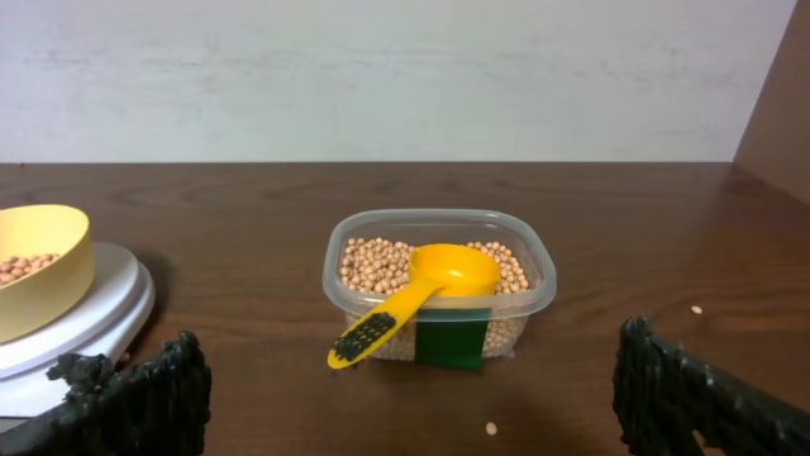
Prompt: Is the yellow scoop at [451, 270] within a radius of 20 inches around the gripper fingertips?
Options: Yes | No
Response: Yes

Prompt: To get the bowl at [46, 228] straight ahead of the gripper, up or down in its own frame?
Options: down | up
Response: down

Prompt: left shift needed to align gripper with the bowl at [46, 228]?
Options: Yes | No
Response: Yes

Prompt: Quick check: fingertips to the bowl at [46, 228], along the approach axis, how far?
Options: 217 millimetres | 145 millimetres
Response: 217 millimetres

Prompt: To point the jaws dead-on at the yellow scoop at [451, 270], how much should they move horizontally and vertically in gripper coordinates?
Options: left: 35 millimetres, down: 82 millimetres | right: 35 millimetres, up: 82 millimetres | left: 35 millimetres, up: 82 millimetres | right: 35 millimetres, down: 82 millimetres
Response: right: 35 millimetres, down: 82 millimetres

